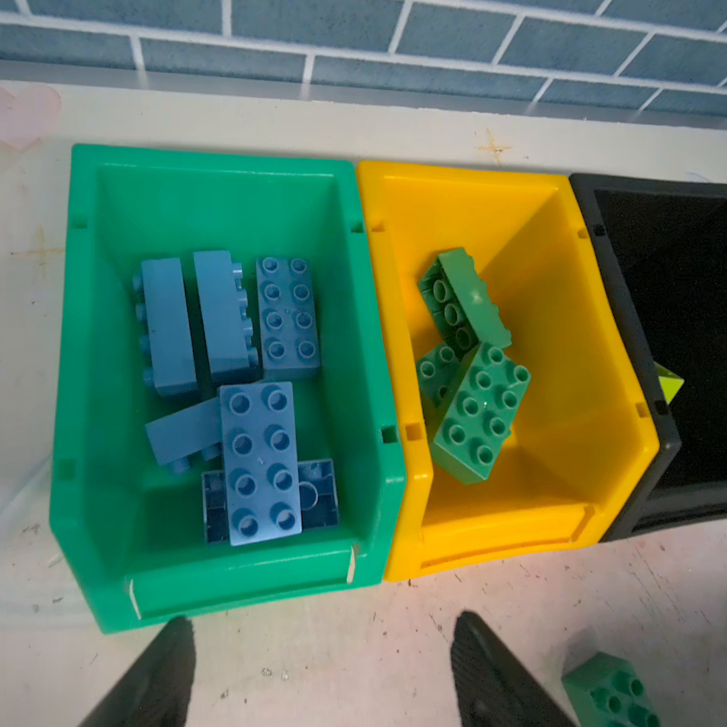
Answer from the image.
Horizontal move in the image needed to bring the black bin at (x=701, y=311) to the blue brick at (x=289, y=339): left.
For the light blue lego at (x=160, y=311) to get to the yellow bin at (x=580, y=448), it must be dragged across the image to the right.
Sliding the yellow bin at (x=580, y=448) over to the black bin at (x=701, y=311) would move it in the image in this vertical direction: up.
